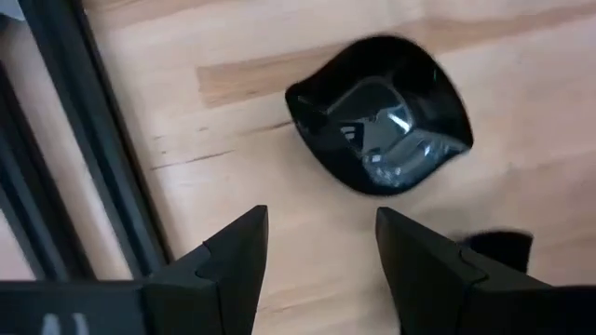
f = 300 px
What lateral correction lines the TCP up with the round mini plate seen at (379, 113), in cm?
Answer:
right: 4.0 centimetres
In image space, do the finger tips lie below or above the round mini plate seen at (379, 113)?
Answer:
below
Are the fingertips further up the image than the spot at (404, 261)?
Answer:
yes
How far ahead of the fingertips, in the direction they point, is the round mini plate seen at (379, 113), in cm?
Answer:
9.6 centimetres
